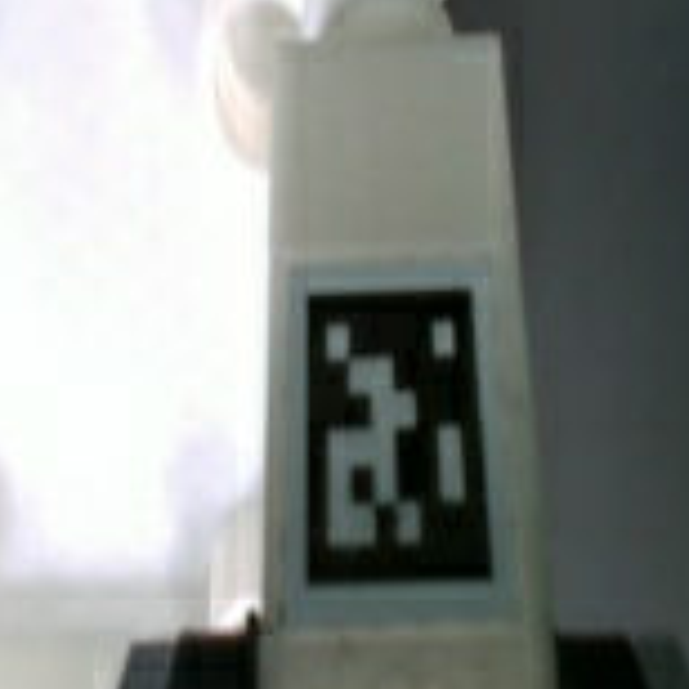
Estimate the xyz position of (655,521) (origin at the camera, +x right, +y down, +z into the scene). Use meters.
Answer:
(0.120, 0.038, 0.273)

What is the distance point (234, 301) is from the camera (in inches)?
8.74

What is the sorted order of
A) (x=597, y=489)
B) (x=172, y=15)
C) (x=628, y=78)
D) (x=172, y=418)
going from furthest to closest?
(x=597, y=489), (x=172, y=418), (x=628, y=78), (x=172, y=15)

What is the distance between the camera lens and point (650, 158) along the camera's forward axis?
0.221 metres

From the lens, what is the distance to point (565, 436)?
25.5cm

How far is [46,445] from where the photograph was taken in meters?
0.231

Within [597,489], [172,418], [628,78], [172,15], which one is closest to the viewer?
[172,15]

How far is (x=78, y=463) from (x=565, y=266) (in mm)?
165

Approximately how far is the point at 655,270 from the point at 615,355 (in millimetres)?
21

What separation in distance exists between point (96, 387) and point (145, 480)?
1.01 inches

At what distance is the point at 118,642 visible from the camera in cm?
25.1

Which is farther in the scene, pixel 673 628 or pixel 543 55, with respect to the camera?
pixel 673 628

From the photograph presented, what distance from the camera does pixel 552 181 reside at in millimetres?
221

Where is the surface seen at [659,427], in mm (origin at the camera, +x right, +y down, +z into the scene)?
(115, 17, 258)

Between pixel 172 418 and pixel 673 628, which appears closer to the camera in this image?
pixel 172 418

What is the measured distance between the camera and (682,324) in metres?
0.244

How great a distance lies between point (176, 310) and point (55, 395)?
42 mm

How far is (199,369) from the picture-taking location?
8.99 inches

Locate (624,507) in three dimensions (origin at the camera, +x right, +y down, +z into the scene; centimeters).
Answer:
(10.6, 3.5, 26.9)

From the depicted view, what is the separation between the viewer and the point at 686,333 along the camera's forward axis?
24.5cm

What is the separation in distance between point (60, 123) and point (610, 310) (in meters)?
0.177

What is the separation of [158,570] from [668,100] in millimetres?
191
